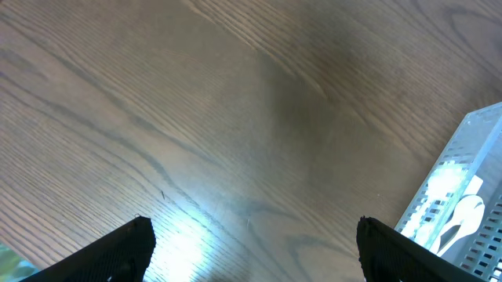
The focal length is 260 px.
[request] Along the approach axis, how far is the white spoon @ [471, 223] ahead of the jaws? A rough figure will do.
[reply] approx. 213mm
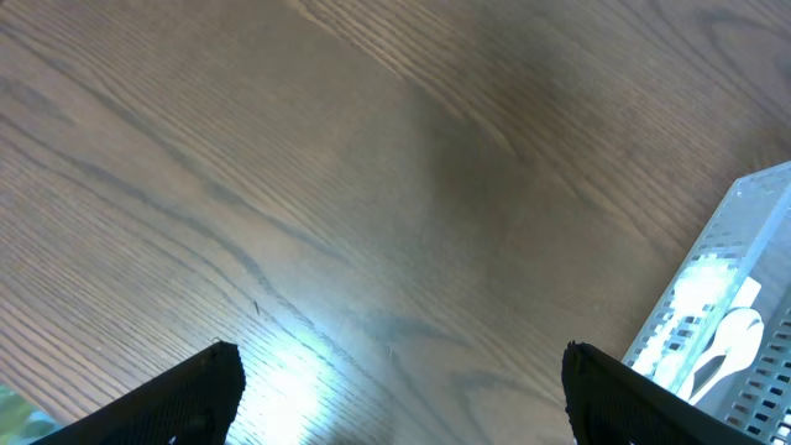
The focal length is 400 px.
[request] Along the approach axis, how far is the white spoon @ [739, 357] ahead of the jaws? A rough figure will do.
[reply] approx. 210mm
